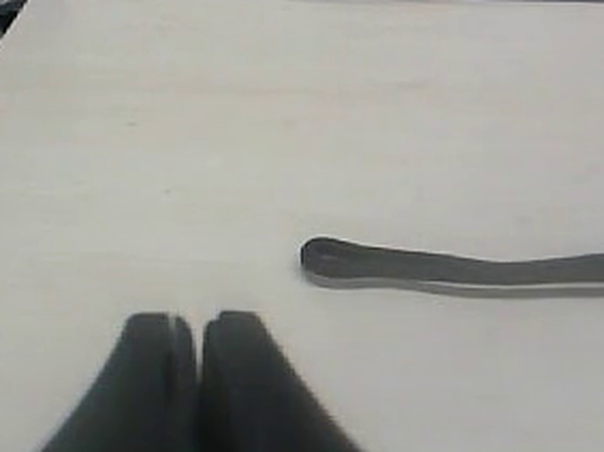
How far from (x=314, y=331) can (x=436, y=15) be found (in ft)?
1.043

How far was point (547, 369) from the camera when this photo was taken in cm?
40.4

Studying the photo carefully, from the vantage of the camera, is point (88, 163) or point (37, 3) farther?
point (37, 3)

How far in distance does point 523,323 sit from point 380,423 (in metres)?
0.082

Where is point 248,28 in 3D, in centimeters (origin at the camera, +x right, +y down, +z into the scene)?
(-3.3, -12.4, 65.0)

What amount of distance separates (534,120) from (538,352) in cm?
18.4

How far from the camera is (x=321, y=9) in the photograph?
0.677 metres

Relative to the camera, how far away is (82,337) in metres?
0.408

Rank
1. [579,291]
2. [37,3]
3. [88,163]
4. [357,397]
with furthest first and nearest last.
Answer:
[37,3] > [88,163] > [579,291] > [357,397]

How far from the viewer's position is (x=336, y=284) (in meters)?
0.441

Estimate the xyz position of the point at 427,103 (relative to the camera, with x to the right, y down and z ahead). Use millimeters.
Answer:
(68, -67, 573)

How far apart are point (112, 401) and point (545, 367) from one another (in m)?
0.332

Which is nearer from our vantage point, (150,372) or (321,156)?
(150,372)

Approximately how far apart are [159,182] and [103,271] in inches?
2.87

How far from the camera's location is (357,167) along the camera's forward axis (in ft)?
1.700

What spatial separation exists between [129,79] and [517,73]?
0.220 meters

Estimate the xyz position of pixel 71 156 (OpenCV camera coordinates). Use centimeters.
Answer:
(-11.6, -3.5, 51.8)

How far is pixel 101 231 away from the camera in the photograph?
1.530 ft

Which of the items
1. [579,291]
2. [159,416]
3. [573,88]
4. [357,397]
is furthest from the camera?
[573,88]

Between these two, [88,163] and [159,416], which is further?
[88,163]

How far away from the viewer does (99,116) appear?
55.4cm

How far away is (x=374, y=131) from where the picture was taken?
54.8 cm

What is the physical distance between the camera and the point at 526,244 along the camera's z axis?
0.469 metres
